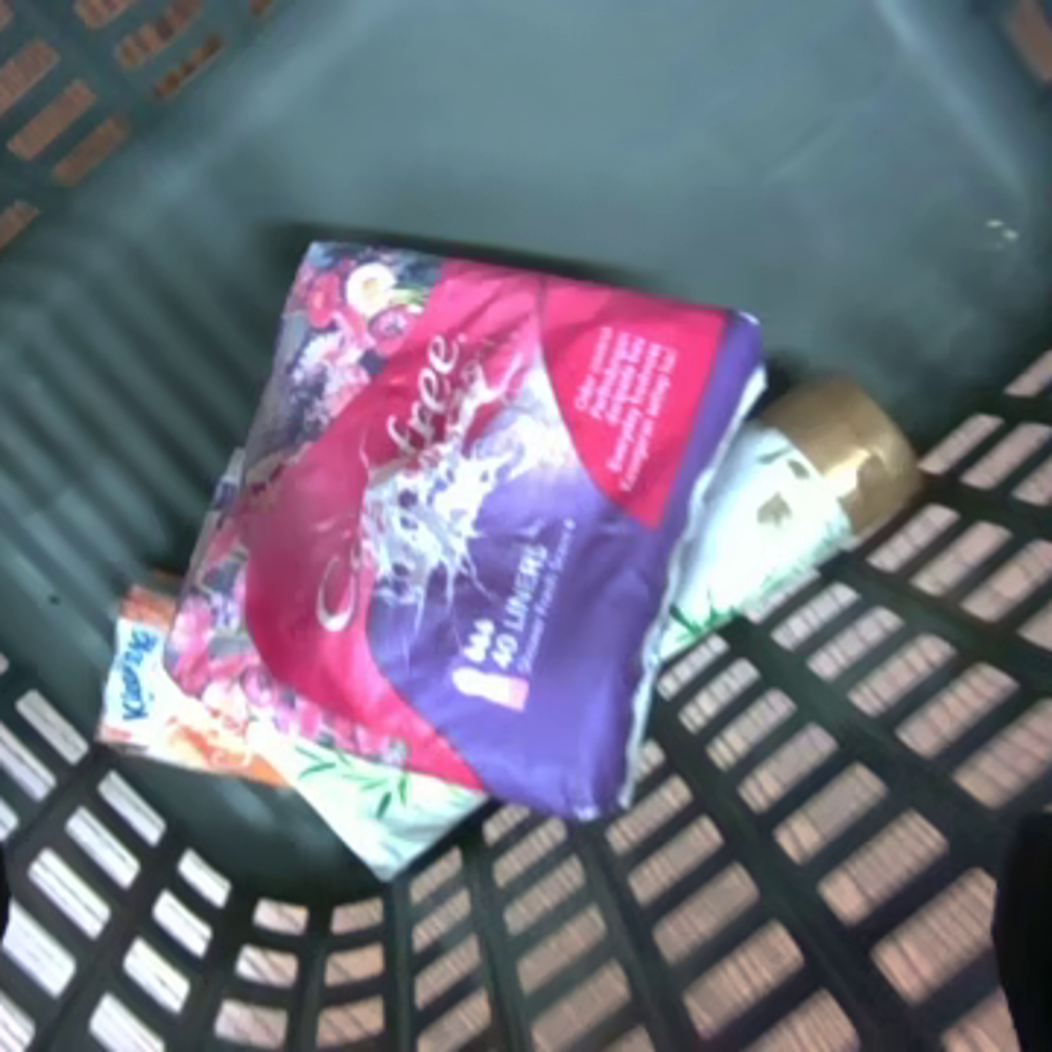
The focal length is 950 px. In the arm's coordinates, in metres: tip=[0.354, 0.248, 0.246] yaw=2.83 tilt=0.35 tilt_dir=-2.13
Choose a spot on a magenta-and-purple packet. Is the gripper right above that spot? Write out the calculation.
Magenta-and-purple packet: at (469, 527)
Where the gripper would land: (434, 604)
Gap right in the picture: about 0.009 m
Gap up in the picture: about 0.018 m
Picture right, in the arm's axes = (cos(yaw), sin(yaw)) = (cos(2.83), sin(2.83)) = (-0.952, 0.307)
Picture up, in the arm's axes = (-sin(yaw), cos(yaw)) = (-0.307, -0.952)
Move = gap right * picture right + gap up * picture up = 0.009 * (-0.952, 0.307) + 0.018 * (-0.307, -0.952) = (-0.014, -0.014) m
New position = tip + move = (0.354, 0.248) + (-0.014, -0.014) = (0.340, 0.234) m
Distance to move = sqrt((-0.014)^2 + (-0.014)^2) = 0.01980 m
Lined up (within 0.02 m)? 0.01980 < 0.02, so yes
